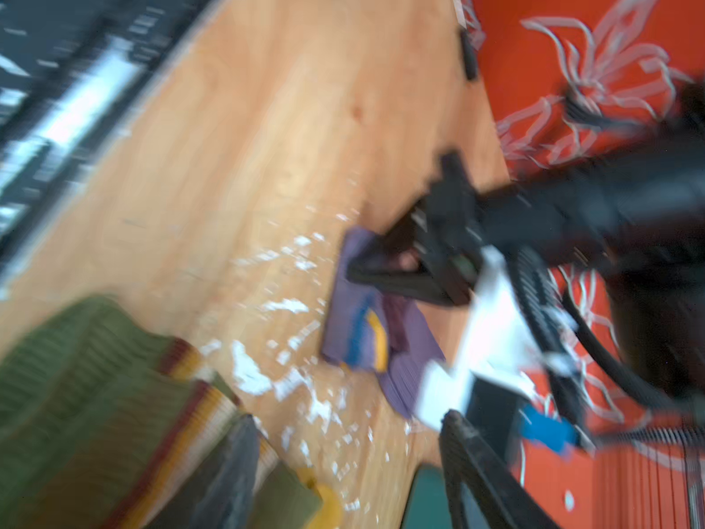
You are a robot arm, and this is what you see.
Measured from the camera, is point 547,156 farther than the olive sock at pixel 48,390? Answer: yes
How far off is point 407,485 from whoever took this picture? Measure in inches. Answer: 13.6in
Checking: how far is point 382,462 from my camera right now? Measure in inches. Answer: 11.8in
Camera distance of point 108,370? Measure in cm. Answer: 12.1cm
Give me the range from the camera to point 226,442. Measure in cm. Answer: 8.0cm
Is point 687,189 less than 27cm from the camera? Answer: yes
